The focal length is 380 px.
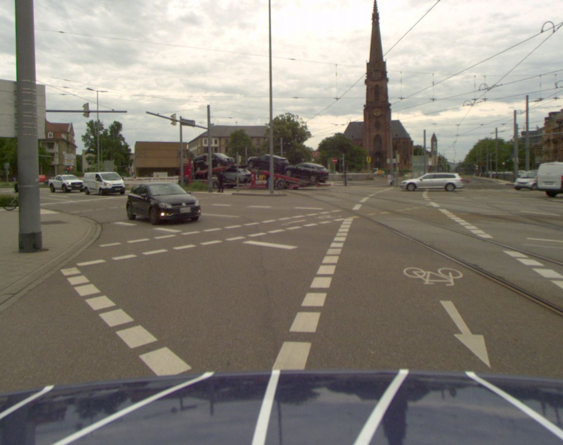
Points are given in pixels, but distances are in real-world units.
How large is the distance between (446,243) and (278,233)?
4401mm

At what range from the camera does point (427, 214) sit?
1408 cm

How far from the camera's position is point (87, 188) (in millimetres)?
32859

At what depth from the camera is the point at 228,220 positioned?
14256mm

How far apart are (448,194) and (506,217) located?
14512 mm

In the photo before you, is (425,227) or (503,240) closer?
(503,240)

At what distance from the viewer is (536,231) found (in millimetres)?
10115

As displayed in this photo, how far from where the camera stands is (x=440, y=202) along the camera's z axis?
19114 mm

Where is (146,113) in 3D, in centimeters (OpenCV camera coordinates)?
(-952, -767, 2564)

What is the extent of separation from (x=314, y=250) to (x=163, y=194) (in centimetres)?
827

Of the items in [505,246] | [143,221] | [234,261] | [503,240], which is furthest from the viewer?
[143,221]

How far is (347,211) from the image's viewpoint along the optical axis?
15.6 m

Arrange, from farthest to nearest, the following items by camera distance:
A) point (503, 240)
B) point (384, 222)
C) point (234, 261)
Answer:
1. point (384, 222)
2. point (503, 240)
3. point (234, 261)

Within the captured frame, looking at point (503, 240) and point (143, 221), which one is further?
point (143, 221)

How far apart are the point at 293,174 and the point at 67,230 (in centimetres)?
2441

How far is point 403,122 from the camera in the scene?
32.2 meters

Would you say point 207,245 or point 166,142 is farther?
point 166,142

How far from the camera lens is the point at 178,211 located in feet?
41.1

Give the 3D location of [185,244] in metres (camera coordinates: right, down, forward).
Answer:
(-2.44, 0.53, 9.66)

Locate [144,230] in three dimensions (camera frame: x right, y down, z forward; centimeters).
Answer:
(-452, 23, 1245)

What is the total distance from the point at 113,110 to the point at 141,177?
4730cm

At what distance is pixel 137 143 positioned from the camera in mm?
66426

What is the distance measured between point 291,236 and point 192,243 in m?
2.59
